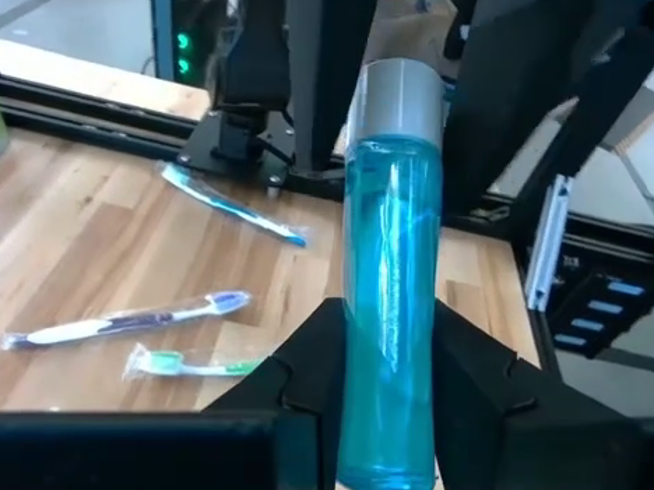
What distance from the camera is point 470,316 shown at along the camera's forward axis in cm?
48.3

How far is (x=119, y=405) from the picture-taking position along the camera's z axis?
349mm

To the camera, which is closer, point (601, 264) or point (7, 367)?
point (7, 367)

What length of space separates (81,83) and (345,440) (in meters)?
0.703

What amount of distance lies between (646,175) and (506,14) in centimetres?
317.8

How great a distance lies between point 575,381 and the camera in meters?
1.535

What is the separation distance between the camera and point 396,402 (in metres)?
0.083

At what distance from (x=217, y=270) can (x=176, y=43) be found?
1.489 metres

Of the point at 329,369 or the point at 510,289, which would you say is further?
the point at 510,289

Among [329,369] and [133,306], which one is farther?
[133,306]

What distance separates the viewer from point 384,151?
0.311 feet

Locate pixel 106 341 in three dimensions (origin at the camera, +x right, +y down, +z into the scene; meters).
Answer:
(-0.186, 0.081, 0.384)

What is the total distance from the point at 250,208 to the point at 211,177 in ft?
0.214

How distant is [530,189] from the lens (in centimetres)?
53.5

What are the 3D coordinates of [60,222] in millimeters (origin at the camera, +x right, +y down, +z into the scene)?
(-271, -23, 464)

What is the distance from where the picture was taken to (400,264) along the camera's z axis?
0.291 feet

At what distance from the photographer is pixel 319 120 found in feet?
0.291

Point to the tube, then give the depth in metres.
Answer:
(390, 274), 0.088 metres
